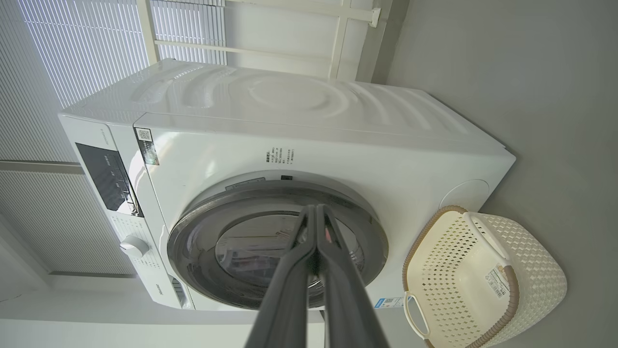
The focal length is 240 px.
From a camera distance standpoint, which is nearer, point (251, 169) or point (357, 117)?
point (251, 169)

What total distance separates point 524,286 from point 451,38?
0.724 metres

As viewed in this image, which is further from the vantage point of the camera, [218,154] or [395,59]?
[395,59]

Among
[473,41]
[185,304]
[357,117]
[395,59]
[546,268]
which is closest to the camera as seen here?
[546,268]

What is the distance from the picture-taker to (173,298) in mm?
698

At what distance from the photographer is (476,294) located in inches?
21.99

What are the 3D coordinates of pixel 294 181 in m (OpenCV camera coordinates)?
(-0.023, -0.022, 0.413)

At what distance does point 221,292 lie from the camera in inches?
23.93

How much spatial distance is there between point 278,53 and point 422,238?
115.8 centimetres

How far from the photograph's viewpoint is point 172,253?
48.0cm

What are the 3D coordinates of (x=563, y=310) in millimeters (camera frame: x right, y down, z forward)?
(441, 198, 377)

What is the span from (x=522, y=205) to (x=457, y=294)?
0.276 metres

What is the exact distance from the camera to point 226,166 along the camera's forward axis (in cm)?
42.1

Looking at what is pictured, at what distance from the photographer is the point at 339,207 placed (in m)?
0.434

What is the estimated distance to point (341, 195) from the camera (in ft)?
1.413

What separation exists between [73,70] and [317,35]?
1309 millimetres

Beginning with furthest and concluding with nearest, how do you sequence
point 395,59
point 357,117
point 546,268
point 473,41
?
1. point 395,59
2. point 473,41
3. point 357,117
4. point 546,268

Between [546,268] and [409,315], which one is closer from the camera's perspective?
[546,268]

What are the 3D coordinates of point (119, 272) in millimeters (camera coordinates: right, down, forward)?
(-1730, 720, 2121)

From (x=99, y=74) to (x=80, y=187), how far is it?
0.822m

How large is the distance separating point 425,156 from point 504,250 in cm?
20.3

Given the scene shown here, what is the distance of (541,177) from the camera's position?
432 mm

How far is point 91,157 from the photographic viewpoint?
40.9 centimetres
